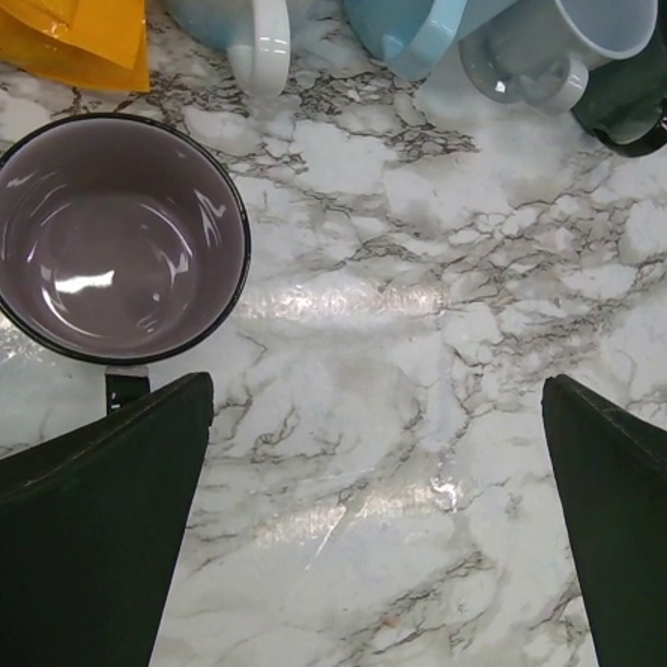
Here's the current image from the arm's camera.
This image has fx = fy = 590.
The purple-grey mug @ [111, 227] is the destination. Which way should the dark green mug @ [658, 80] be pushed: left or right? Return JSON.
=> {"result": "left"}
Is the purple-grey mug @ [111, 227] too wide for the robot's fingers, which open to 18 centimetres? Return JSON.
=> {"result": false}
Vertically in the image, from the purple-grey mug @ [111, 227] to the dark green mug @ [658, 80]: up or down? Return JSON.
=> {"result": "up"}
